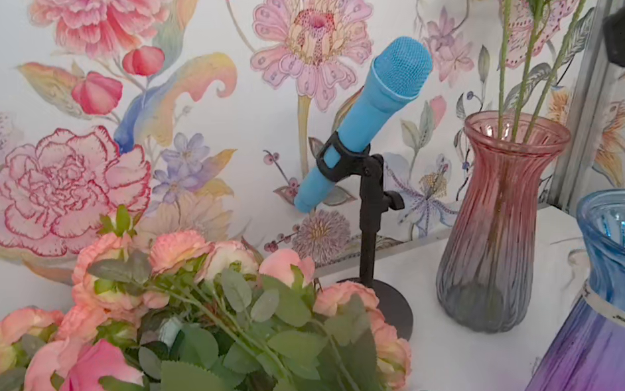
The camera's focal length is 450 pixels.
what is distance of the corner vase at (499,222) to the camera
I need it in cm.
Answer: 45.8 cm.
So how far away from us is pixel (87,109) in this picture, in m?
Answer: 0.427 m.
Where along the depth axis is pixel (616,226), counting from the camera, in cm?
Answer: 31.1 cm.
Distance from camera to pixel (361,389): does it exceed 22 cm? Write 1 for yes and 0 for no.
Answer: 1
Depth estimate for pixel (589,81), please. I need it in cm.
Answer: 71.2 cm.
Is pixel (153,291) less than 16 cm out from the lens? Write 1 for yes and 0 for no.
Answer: 0
